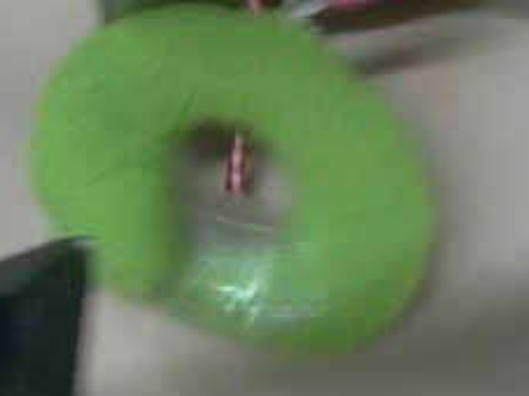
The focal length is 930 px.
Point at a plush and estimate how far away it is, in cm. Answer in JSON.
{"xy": [157, 75], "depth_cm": 16.5}
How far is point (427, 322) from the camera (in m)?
0.16
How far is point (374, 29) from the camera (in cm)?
19.3
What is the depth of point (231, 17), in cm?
17.0
